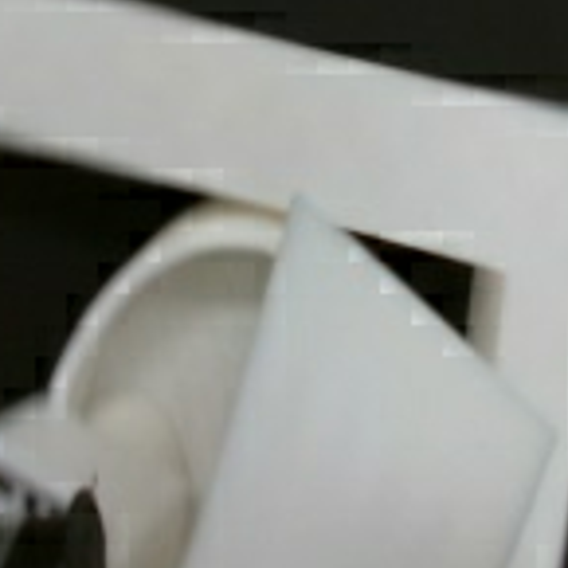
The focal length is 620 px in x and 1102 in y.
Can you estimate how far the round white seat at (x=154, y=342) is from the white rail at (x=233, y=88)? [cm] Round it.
5 cm or so.
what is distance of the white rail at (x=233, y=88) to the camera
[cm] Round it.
The white rail at (x=233, y=88) sits about 13 cm away.
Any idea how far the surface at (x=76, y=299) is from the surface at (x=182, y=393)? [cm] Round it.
I'd say 3 cm.
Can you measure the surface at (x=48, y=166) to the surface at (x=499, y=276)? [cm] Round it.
It comes to 12 cm.
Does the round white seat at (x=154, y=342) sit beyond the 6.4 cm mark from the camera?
yes
